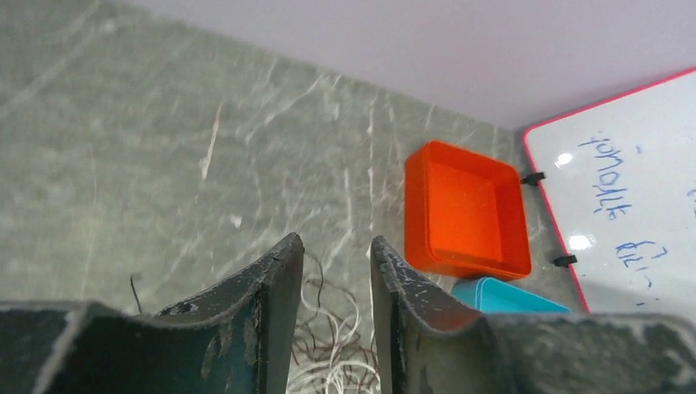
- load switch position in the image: Not found.
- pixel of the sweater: Not in the image.
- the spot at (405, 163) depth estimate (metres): 0.579
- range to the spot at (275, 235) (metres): 0.453
